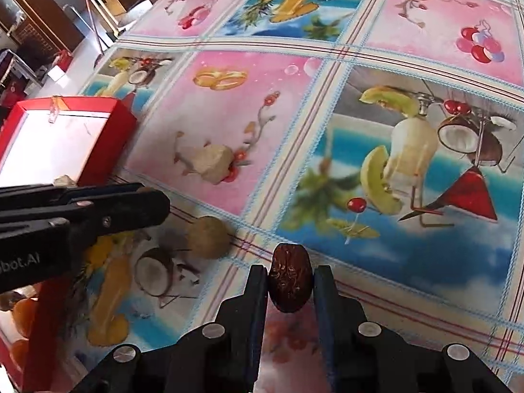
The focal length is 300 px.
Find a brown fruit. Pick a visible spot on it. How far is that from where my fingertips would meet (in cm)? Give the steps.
Where the fingertips would meet: pixel (290, 279), depth ≈ 12.9 cm
Brown fruit: pixel (289, 284), depth ≈ 11.4 cm
Ahead = object depth − fingertip depth = 11.4 − 12.9 = -1.5 cm
Right of the fingertips ≈ -0.1 cm
Down from the fingertips ≈ -0.2 cm
Total distance = √(ahead² + right² + down²) = √((-1.5)² + (-0.1)² + (-0.2)²) = 1.5 cm
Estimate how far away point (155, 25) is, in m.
0.289
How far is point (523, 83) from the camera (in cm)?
14.7
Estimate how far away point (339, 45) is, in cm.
19.8
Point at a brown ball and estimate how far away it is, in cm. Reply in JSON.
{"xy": [207, 235], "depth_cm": 14.4}
